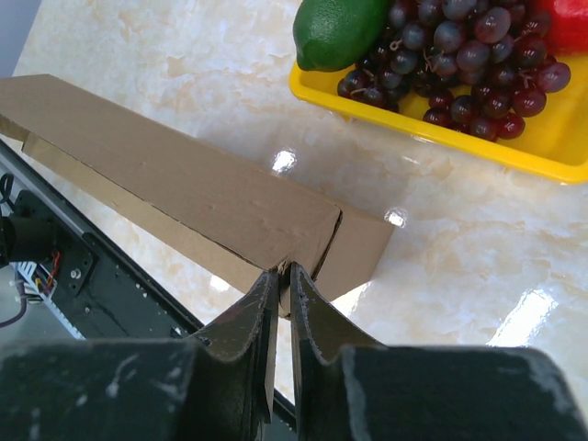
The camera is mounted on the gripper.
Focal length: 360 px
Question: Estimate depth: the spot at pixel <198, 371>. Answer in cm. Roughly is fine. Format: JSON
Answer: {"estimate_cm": 3}

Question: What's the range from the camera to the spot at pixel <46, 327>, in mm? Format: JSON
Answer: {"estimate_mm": 524}

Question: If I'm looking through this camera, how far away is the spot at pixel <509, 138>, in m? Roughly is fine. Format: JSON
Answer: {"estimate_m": 0.28}

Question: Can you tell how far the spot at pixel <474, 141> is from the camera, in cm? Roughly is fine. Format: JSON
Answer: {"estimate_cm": 26}

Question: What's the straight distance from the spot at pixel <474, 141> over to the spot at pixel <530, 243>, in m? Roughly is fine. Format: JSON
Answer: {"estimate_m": 0.11}

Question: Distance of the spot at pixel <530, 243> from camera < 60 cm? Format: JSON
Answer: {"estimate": true}

